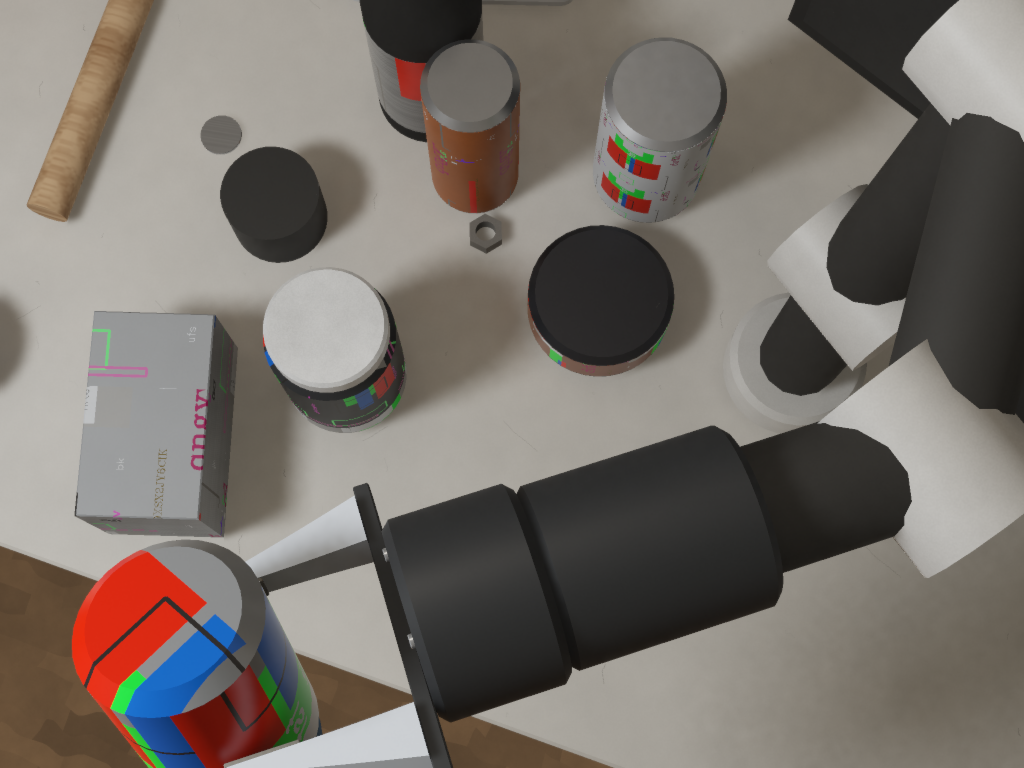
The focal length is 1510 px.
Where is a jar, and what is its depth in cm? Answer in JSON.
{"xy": [191, 658], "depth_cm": 45.7}
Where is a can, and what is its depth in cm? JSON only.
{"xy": [472, 124], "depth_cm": 78.8}
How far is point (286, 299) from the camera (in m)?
0.788
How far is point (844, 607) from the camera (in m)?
0.864
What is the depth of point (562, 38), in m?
0.944
